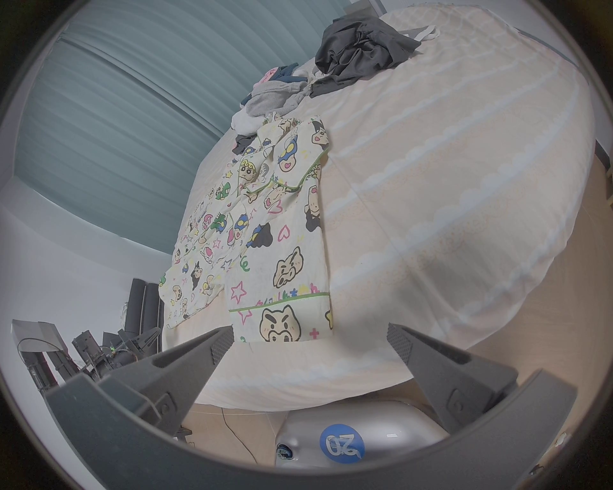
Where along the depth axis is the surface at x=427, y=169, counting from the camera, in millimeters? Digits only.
131
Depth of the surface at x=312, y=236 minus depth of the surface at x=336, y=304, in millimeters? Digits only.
31
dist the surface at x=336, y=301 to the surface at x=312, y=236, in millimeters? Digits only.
70
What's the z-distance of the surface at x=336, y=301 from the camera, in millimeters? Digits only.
143
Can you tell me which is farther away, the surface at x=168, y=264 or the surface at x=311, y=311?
surface at x=168, y=264
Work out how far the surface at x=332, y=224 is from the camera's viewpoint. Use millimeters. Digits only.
174
